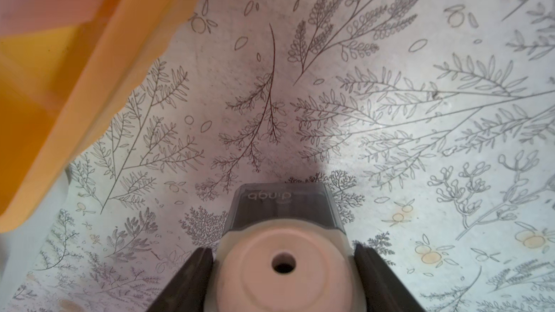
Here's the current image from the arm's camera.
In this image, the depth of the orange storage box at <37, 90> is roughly six inches.
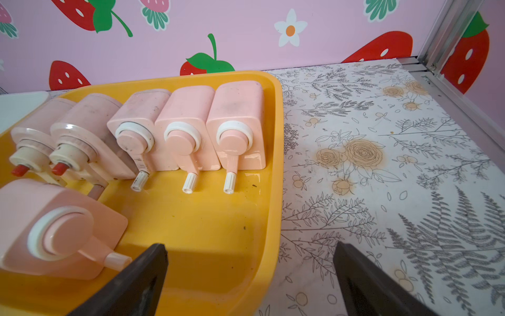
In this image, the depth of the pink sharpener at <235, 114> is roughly six inches.
